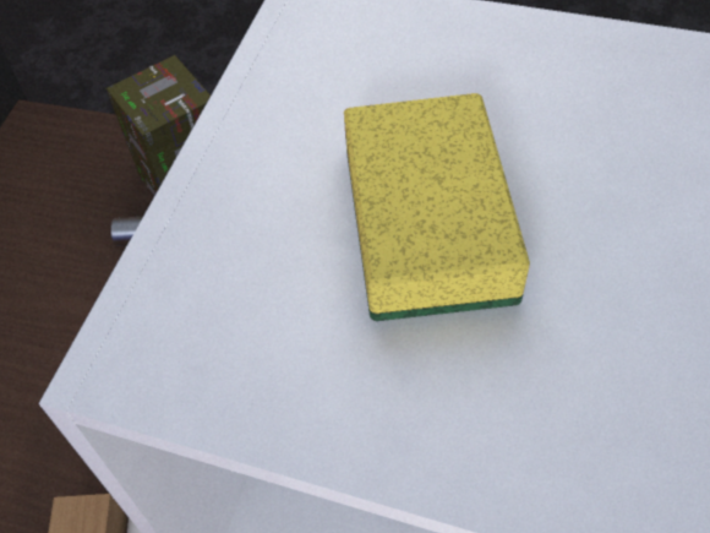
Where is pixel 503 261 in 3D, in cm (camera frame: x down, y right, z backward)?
(-0.2, 6.0, -34.2)

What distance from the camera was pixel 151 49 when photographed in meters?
2.023

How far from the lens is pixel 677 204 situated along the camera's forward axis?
393 mm

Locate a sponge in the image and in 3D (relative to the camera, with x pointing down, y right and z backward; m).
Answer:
(432, 208), at (-0.025, 0.033, -0.358)

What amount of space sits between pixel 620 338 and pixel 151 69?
0.532 meters

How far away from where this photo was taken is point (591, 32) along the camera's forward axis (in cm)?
46.1

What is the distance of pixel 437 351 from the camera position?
13.97 inches

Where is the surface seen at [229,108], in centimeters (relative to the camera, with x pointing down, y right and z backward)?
(-8.4, -6.7, -44.1)

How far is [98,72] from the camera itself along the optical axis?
6.511ft

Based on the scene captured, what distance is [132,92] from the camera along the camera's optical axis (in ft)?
2.397

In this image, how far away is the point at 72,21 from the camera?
6.885 feet

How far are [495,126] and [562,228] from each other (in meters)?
0.069

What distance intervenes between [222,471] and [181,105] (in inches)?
12.54

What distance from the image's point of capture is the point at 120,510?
62.4 centimetres
